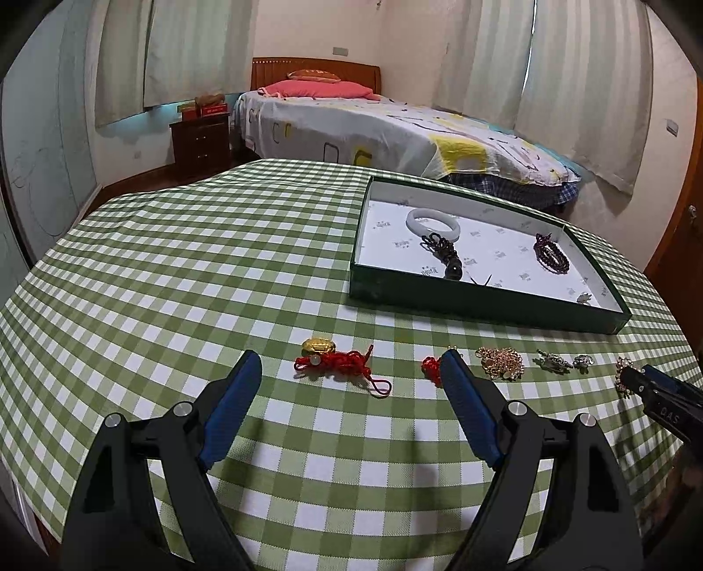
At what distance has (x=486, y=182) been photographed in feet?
2.151

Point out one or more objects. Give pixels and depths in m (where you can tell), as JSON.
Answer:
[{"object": "dark tassel charm", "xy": [446, 255], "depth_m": 0.264}, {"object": "silver brooch", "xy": [554, 363], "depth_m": 0.170}, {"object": "gold charm", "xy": [318, 345], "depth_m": 0.168}, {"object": "green checked tablecloth", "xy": [176, 286], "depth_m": 0.205}, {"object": "white bangle", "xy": [433, 222]}, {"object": "flat green tray", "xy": [483, 303], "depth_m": 0.198}]

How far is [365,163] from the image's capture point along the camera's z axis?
0.713 meters

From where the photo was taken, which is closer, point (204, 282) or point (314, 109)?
point (204, 282)

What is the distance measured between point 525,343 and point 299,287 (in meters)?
0.200

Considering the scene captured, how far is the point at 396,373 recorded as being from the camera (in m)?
0.168

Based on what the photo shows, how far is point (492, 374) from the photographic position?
0.169 m

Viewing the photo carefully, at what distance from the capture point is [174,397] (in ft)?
0.434

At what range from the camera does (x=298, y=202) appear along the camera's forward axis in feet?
1.126

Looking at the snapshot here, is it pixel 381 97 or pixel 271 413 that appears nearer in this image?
pixel 271 413

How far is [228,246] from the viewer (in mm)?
255

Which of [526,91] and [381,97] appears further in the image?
[381,97]

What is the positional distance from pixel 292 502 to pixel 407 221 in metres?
0.300

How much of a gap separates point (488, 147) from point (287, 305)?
72.9cm

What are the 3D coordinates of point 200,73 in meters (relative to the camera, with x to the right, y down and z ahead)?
(-1.181, -1.639, 1.379)

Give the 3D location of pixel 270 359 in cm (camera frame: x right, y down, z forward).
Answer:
(-5.2, 4.9, 16.6)

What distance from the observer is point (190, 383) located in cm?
14.2

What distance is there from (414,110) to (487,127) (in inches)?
21.71
